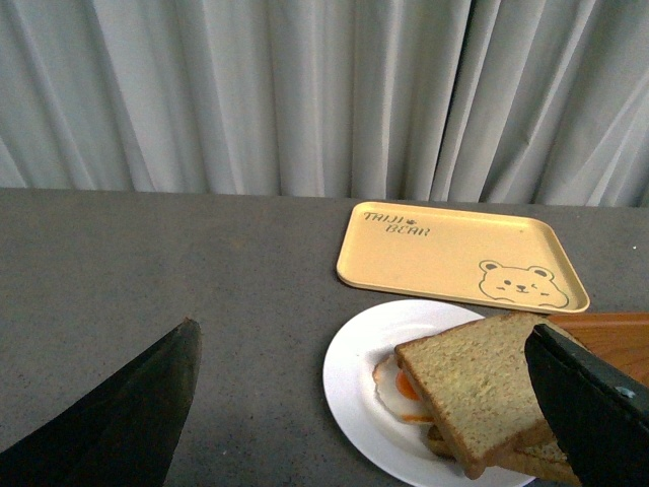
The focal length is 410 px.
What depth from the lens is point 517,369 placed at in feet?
1.057

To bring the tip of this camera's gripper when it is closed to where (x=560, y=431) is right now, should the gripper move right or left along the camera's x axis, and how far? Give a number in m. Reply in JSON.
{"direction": "right", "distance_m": 0.043}

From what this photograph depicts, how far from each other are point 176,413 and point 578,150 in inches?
29.28

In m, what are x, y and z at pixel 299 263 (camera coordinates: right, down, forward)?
(-0.034, 0.019, 0.560)

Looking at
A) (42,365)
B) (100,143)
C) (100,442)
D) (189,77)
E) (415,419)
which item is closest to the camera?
(100,442)

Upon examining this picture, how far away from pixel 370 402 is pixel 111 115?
630mm

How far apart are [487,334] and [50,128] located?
30.09 inches

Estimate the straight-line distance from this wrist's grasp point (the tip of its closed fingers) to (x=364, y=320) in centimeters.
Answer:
32.1

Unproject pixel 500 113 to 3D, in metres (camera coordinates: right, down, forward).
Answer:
(0.267, -0.206, 0.609)

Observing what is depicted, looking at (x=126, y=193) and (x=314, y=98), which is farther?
(x=126, y=193)

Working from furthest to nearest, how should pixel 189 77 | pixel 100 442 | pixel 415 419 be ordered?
pixel 189 77
pixel 415 419
pixel 100 442

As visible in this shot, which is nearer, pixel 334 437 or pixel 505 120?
pixel 334 437

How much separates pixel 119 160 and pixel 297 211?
0.344 meters

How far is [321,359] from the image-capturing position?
0.409 metres

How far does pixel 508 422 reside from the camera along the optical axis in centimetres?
28.6

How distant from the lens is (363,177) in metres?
0.717

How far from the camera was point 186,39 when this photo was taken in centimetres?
58.7

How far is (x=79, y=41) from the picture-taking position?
24.25 inches

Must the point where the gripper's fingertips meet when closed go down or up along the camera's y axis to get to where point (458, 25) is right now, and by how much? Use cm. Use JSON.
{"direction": "up", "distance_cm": 32.1}

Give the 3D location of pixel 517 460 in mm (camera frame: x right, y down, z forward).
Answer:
(138, 151, 287)

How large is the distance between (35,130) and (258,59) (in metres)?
0.419

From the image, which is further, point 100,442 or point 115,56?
point 115,56

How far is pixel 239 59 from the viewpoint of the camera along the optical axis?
24.59 inches

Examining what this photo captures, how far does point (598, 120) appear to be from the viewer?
61.5 centimetres

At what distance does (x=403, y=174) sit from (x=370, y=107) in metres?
0.150

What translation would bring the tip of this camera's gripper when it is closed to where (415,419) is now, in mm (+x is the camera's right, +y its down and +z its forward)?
(66, 119, 230)

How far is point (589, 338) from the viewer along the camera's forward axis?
434 mm
